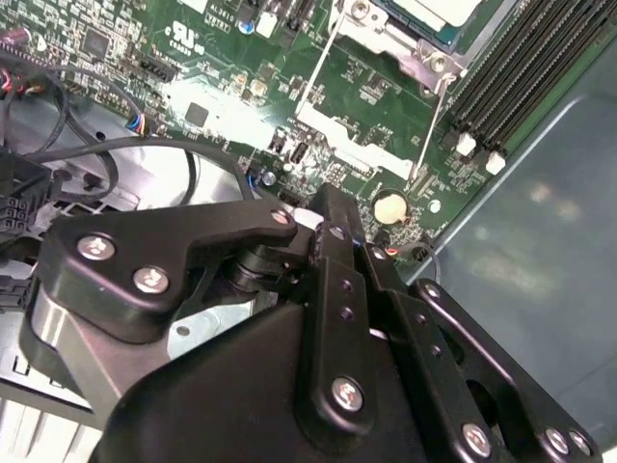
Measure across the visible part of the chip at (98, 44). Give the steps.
Physical span ≈ 1.2 cm
Edges: (84, 38), (106, 48)
Apparent span = √((106 - 84)² + (48 - 38)²) = 24 px
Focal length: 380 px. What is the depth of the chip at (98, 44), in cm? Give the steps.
Depth = focal length × physical span / apparent span = 380 × 1.2 / 24 = 19.0 cm
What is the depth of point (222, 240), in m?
0.093
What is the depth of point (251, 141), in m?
0.218
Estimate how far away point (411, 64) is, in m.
0.192
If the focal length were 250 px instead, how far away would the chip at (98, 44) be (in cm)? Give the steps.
Depth = focal length × physical span / apparent span = 250 × 1.2 / 24 = 12.5 cm
